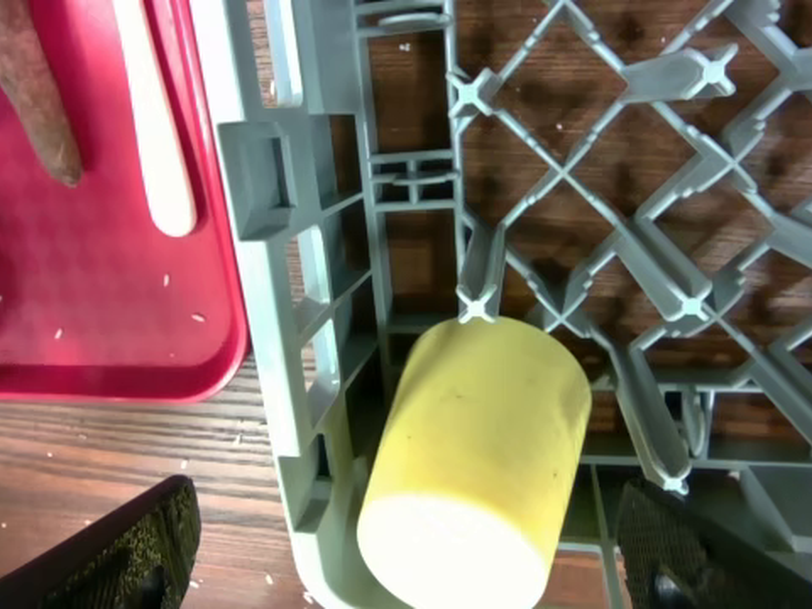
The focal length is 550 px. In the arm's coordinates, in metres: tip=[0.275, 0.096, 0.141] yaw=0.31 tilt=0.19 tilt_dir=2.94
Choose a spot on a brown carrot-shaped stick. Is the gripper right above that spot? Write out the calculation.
Brown carrot-shaped stick: at (0, 43)
Where the gripper would land: (467, 272)
Gap right in the picture ≈ -0.185 m
Gap up in the picture ≈ 0.091 m
Picture right, in the arm's axes = (cos(yaw), sin(yaw)) = (cos(0.31), sin(0.31)) = (0.952, 0.305)
Picture up, in the arm's axes = (-sin(yaw), cos(yaw)) = (-0.305, 0.952)
Move = gap right × picture right + gap up × picture up = -0.185 × (0.952, 0.305) + 0.091 × (-0.305, 0.952) = (-0.204, 0.030) m
New position = tip + move = (0.275, 0.096) + (-0.204, 0.030) = (0.071, 0.126) m
Length of the move = √((-0.204)² + 0.030²) = 0.206 m
Lined up (within 0.02 m)? 0.206 ≥ 0.02, so no
